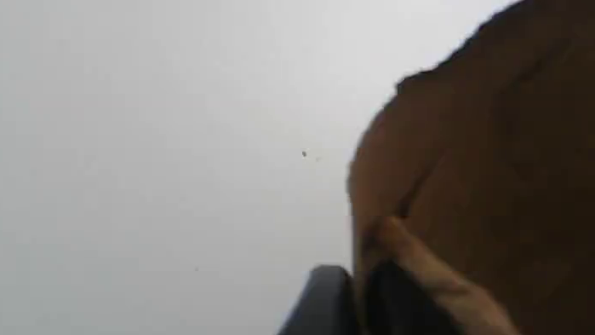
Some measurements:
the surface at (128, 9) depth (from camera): 29.7 centimetres
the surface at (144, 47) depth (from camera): 29.6 centimetres
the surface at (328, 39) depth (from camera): 31.1 centimetres
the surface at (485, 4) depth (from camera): 32.6 centimetres
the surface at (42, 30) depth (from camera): 29.0 centimetres
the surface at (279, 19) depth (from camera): 30.8 centimetres
